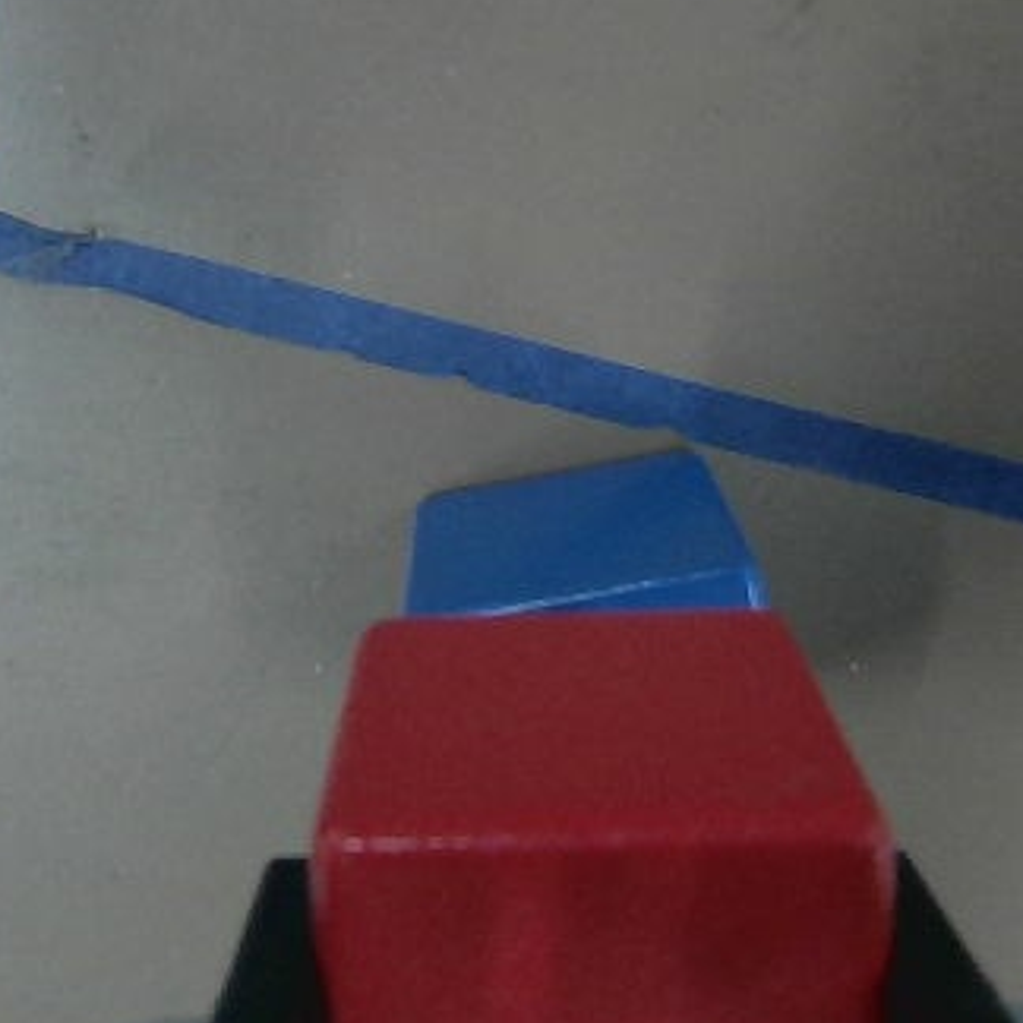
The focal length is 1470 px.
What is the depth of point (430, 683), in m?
0.155
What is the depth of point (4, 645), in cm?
25.2
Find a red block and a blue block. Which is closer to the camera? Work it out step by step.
Red block: at (601, 860), depth ~ 12.5 cm
Blue block: at (585, 547), depth ~ 21.2 cm
Depths: 12.5 < 21.2
Answer: red block
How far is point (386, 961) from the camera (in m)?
0.128
